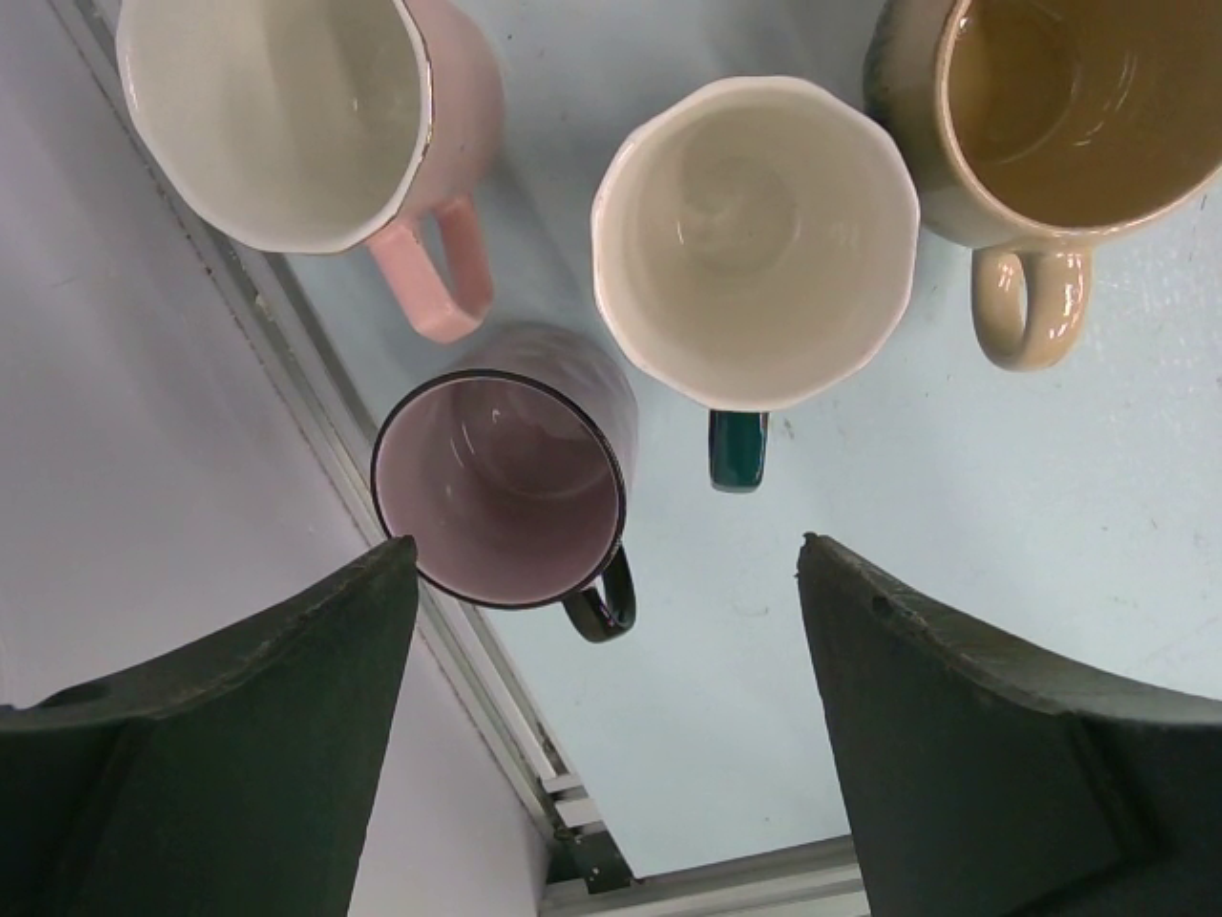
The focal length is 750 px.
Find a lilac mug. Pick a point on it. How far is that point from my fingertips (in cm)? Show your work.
Where the fingertips would meet: pixel (608, 553), depth ≈ 14.9 cm
Lilac mug: pixel (506, 457), depth ≈ 33.5 cm
Forward = object depth - fingertip depth = 33.5 - 14.9 = 18.6 cm
Right of the fingertips ≈ -4.8 cm
Down from the fingertips ≈ -2.1 cm
Straight-line distance = √(forward² + right² + down²) = √(18.6² + (-4.8)² + (-2.1)²) = 19.3 cm
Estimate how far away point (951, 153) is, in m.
0.20
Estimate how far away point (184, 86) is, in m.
0.20
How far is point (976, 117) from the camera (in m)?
0.26
